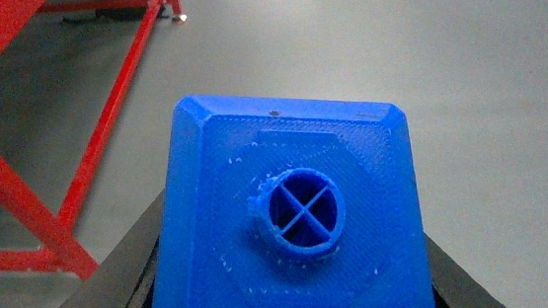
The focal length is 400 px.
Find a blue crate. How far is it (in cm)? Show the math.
Position in the image: (291, 229)
Edges: (164, 212), (419, 212)
Span in pixels = 419 − 164 = 255 px
Actual span ≈ 4.3 cm
Distance from the camera = focal length × actual span / span in pixels = 400 × 4.3 / 255 = 6.7 cm
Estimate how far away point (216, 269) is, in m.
0.06
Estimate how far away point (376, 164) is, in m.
0.07
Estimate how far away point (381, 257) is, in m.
0.06
